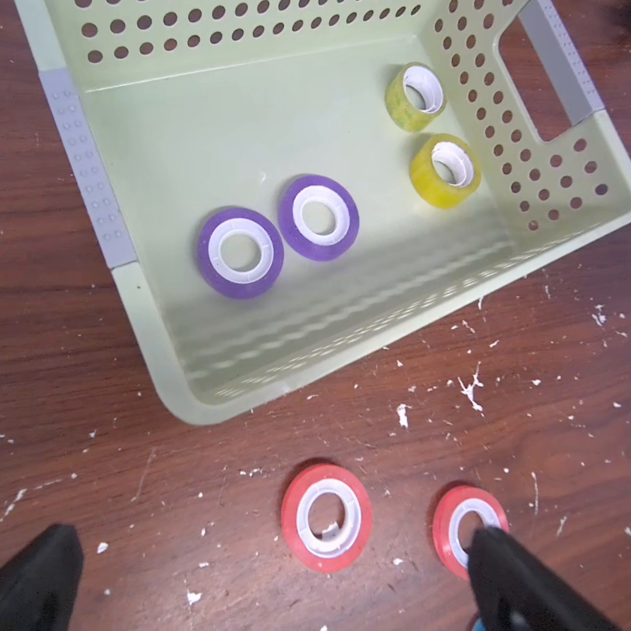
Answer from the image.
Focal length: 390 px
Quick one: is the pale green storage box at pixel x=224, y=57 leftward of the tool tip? yep
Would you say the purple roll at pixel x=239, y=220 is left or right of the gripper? I'm going with left.
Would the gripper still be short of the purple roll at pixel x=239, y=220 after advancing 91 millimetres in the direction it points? yep
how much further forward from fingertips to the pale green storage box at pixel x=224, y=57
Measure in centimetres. Estimated 25.3 centimetres.
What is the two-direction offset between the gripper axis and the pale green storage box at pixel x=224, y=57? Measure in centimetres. You'd move 3.6 centimetres left and 11.2 centimetres up.
